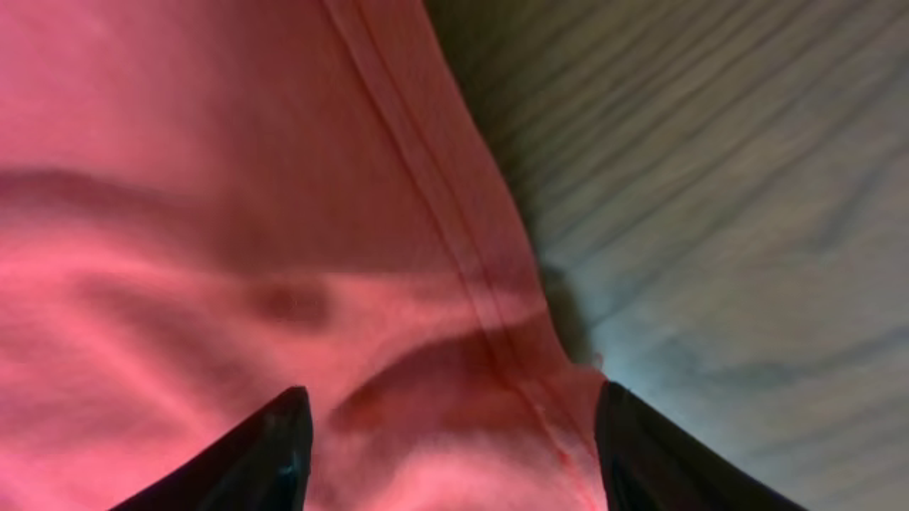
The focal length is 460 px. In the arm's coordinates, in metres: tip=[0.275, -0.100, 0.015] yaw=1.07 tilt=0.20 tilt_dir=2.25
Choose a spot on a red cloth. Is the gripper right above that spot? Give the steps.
Red cloth: pixel (263, 242)
Where the gripper would land: (441, 355)
Offset right in the picture ~ -0.044 m
Offset up in the picture ~ 0.032 m
Picture right, in the arm's axes = (cos(yaw), sin(yaw)) = (cos(1.07), sin(1.07)) = (0.480, 0.877)
Picture up, in the arm's axes = (-sin(yaw), cos(yaw)) = (-0.877, 0.480)
Move = offset right * picture right + offset up * picture up = -0.044 * (0.480, 0.877) + 0.032 * (-0.877, 0.480) = (-0.049, -0.023) m
Target = tip + move = (0.275, -0.100) + (-0.049, -0.023) = (0.226, -0.123) m
Distance to move = sqrt((-0.049)**2 + (-0.023)**2) = 0.054 m
Lined up (within 0.02 m)? 0.054 >= 0.02, so no
